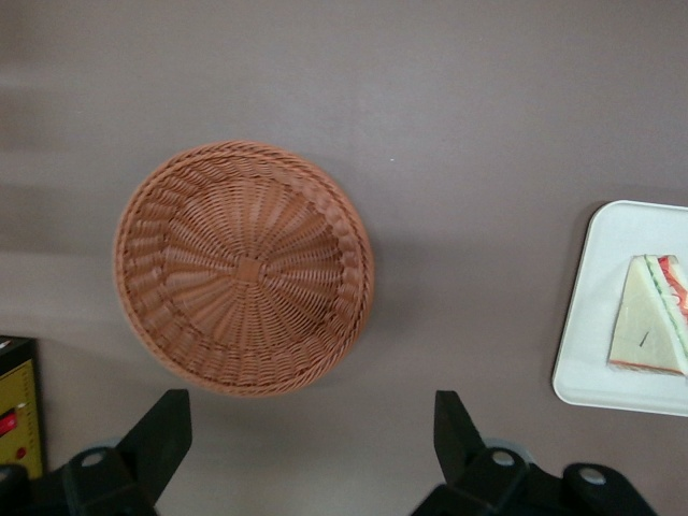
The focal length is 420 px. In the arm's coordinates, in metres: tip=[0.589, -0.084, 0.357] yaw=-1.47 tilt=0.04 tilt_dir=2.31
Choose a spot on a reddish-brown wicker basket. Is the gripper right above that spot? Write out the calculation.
Reddish-brown wicker basket: at (244, 267)
Where the gripper would land: (343, 254)
Offset right in the image ≈ -0.121 m
Offset up in the image ≈ -0.015 m
Image right, in the arm's axes = (cos(yaw), sin(yaw)) = (cos(-1.47), sin(-1.47)) = (0.101, -0.995)
Image up, in the arm's axes = (-sin(yaw), cos(yaw)) = (0.995, 0.101)
Move = offset right · image right + offset up · image up = -0.121 · (0.101, -0.995) + (-0.015) · (0.995, 0.101) = (-0.027, 0.119) m
Goal = tip + move = (0.589, -0.084) + (-0.027, 0.119) = (0.562, 0.035) m
Distance to move = √((-0.027)² + 0.119²) = 0.122 m
Lined up (within 0.02 m)? 0.122 ≥ 0.02, so no
